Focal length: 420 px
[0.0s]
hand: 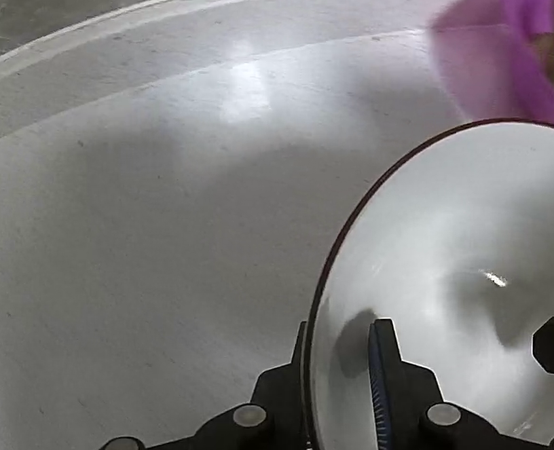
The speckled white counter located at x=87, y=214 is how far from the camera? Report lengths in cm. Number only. 26.1
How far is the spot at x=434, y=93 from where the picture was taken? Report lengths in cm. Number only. 29.8
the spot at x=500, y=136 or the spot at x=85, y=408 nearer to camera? spot at x=500, y=136
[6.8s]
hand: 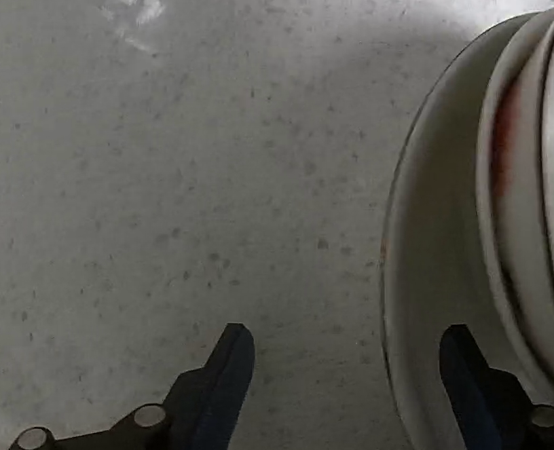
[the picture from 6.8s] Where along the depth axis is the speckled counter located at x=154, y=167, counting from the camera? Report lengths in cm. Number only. 12.3
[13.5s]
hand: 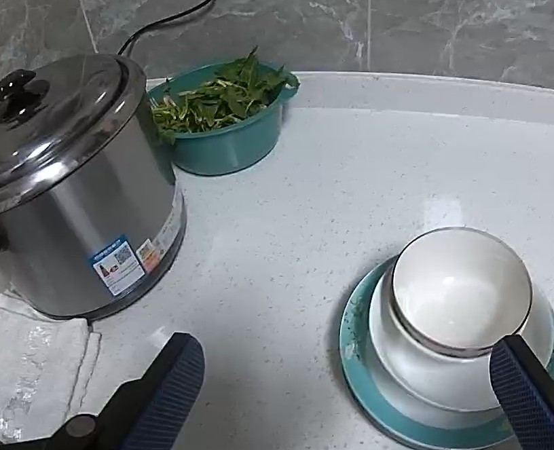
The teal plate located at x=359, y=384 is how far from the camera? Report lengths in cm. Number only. 35.2
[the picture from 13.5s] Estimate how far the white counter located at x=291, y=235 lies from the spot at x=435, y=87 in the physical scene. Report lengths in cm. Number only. 33.2
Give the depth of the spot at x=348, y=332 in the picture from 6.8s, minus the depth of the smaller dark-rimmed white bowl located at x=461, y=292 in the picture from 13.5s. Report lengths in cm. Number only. -20.7
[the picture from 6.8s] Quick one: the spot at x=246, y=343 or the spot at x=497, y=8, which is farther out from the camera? spot at x=497, y=8
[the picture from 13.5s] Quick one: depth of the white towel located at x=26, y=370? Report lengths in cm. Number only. 40.7
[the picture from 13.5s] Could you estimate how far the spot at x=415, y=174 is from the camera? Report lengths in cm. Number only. 54.1
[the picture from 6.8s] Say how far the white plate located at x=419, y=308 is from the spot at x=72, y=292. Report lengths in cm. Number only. 10.6
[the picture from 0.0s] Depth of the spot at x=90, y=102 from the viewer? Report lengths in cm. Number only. 28.2
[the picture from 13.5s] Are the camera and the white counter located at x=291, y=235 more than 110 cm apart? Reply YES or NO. NO
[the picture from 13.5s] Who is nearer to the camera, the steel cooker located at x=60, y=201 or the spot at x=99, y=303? steel cooker located at x=60, y=201
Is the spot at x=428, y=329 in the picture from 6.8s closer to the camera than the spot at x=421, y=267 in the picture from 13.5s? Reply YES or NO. YES
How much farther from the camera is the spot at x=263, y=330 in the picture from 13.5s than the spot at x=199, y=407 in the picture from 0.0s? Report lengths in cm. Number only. 19.3
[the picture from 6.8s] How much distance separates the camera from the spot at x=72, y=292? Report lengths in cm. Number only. 11.9
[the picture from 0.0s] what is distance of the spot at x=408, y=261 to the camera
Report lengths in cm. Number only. 14.2
